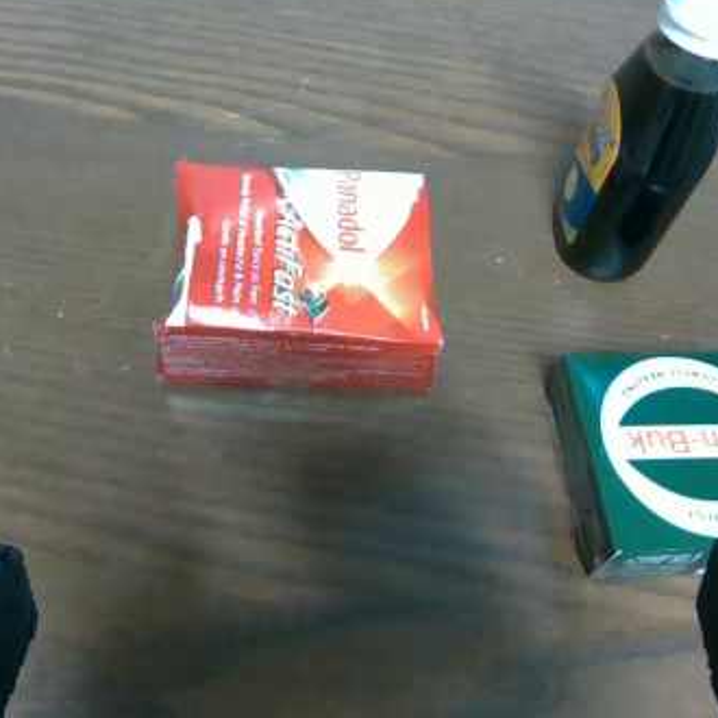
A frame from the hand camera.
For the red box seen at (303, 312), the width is 7.6 cm.
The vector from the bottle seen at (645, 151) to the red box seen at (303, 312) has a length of 11.9 cm.
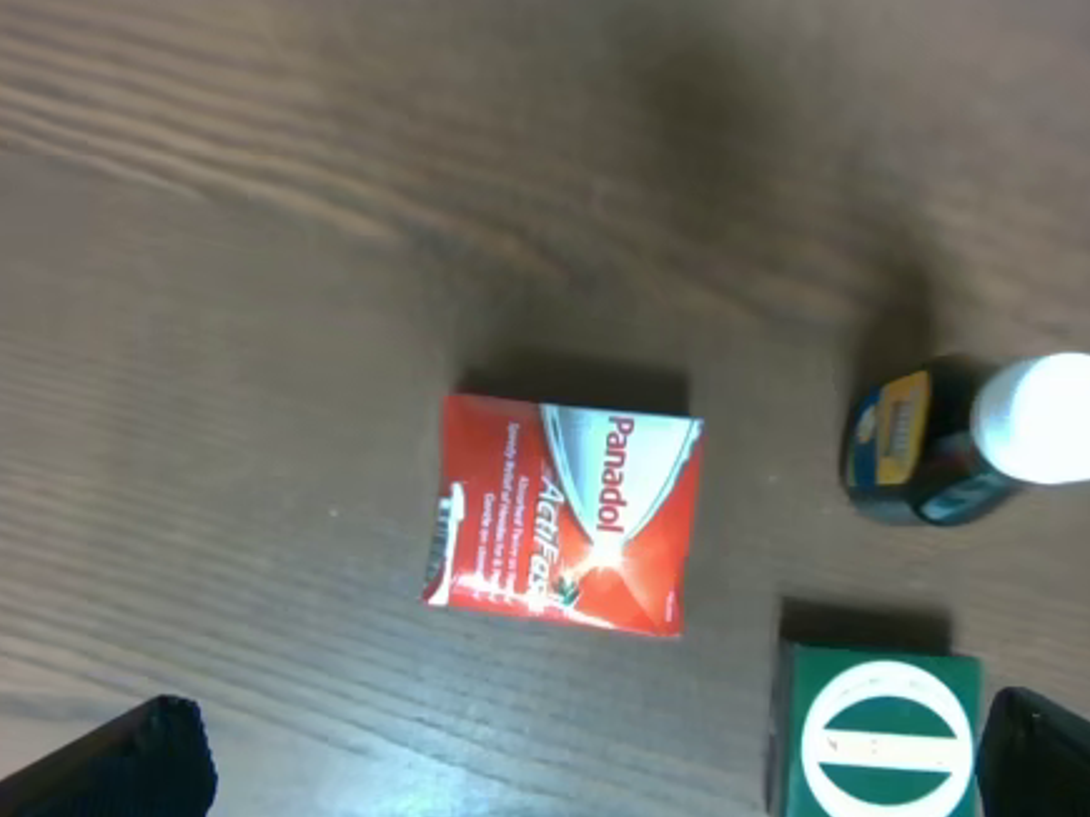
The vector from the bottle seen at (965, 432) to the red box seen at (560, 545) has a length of 12.2 cm.
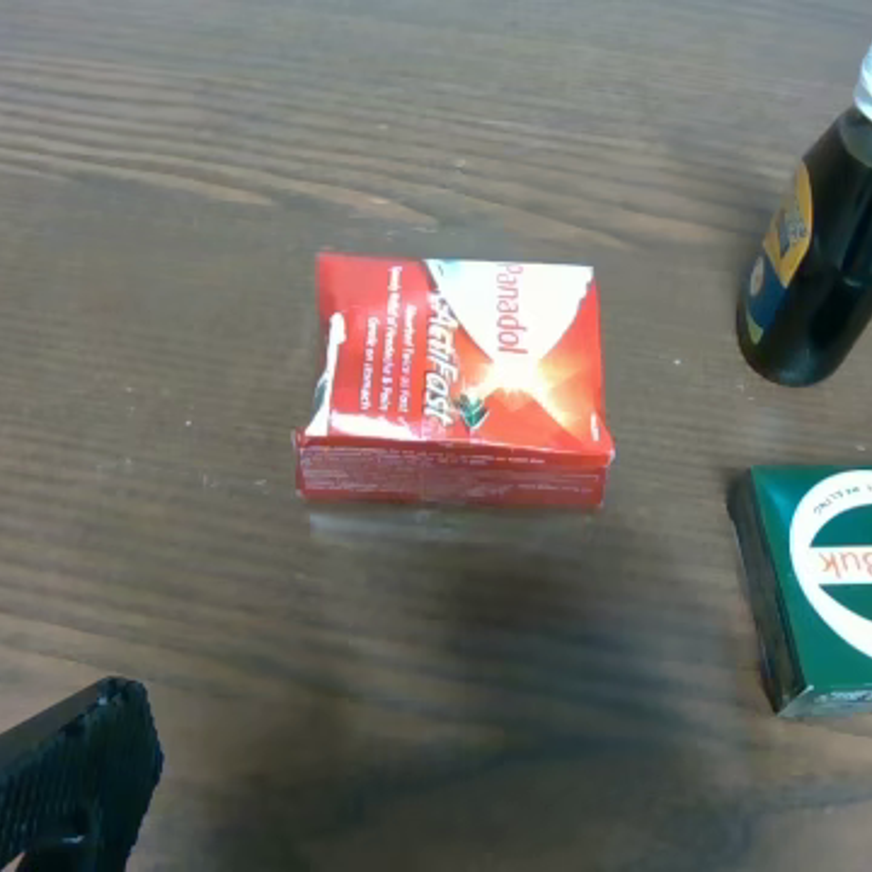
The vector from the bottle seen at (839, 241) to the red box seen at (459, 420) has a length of 11.9 cm.
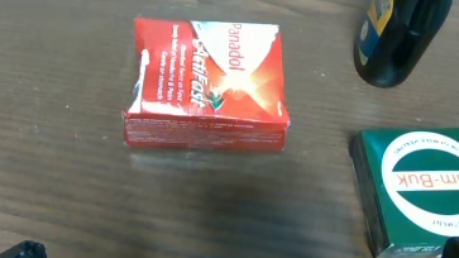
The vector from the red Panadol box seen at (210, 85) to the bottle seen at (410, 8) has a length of 11.5 cm.
